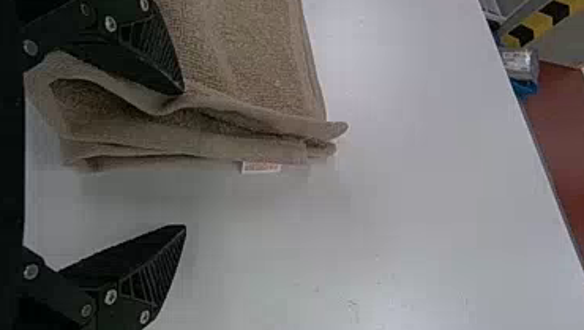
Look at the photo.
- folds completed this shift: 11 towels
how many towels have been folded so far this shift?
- 11 towels have been folded so far this shift.
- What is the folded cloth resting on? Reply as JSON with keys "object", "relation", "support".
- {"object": "folded cloth", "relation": "on", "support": "white table"}
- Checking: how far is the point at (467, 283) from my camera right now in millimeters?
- 257 mm
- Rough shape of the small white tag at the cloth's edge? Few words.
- small rectangle
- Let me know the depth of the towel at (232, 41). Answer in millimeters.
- 238 mm
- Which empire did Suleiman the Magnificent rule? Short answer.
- the Ottoman Empire
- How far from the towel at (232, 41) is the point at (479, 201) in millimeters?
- 242 mm
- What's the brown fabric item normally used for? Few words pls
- drying things off
